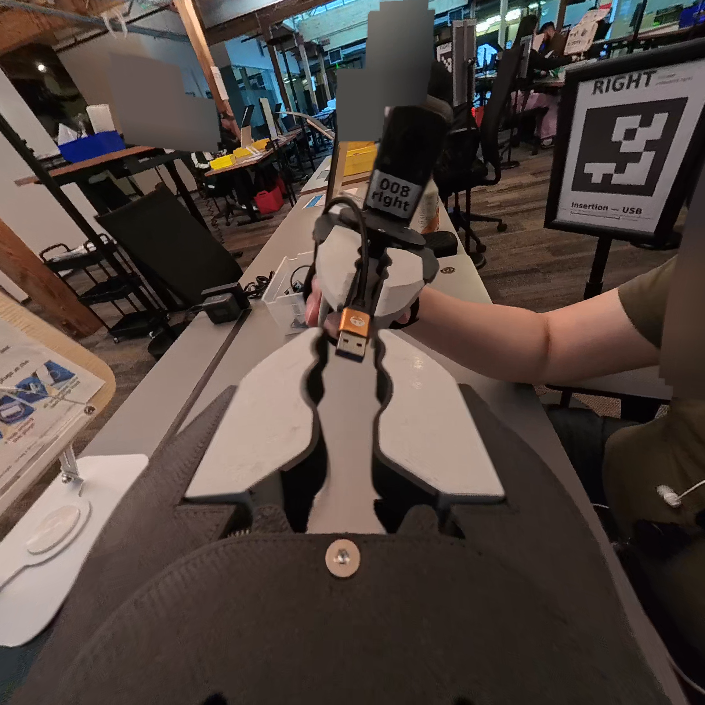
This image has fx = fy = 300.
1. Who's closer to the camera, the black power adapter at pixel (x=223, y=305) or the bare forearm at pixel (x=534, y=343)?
the bare forearm
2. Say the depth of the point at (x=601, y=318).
approx. 34.0cm
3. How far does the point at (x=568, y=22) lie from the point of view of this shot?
approx. 411.6cm
